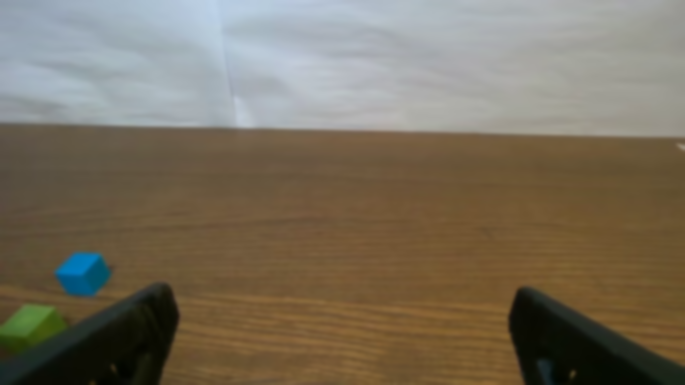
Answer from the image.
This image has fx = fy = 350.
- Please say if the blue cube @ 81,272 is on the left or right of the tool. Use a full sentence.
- The lateral correction needed for the blue cube @ 81,272 is to the left.
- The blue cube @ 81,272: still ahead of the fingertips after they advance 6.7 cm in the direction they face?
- yes
